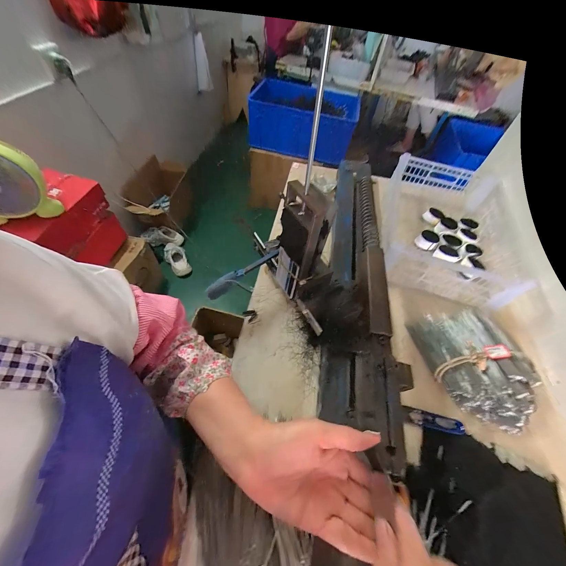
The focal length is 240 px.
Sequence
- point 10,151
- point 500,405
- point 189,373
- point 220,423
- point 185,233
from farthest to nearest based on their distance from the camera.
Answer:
point 185,233, point 10,151, point 500,405, point 189,373, point 220,423

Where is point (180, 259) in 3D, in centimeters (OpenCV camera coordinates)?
(-58.8, -13.5, 136.7)

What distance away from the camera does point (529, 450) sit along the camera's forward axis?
0.38 meters

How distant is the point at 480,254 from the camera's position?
1.901 feet

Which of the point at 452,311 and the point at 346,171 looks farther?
the point at 346,171

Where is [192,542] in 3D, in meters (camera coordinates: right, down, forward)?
(-0.115, 0.329, 0.302)

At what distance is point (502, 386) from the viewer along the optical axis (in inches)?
15.67

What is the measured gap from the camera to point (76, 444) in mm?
153

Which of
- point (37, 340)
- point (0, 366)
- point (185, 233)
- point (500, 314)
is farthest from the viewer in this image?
point (185, 233)

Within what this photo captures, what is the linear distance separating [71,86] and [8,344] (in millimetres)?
1535

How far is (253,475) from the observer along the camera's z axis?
217mm

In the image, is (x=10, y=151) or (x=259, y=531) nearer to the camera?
(x=259, y=531)

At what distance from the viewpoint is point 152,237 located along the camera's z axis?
1487mm

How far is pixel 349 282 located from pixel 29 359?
1.538 feet

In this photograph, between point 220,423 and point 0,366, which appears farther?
point 220,423

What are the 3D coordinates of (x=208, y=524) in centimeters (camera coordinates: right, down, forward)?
(-9.5, 30.8, 30.4)

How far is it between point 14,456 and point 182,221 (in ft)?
4.79

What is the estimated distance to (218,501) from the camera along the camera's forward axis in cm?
30.0

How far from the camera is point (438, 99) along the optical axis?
3.820ft

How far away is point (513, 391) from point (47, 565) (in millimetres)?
575

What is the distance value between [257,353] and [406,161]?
25.96 inches

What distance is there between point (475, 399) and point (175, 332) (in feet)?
1.59

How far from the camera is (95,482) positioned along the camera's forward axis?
0.16m
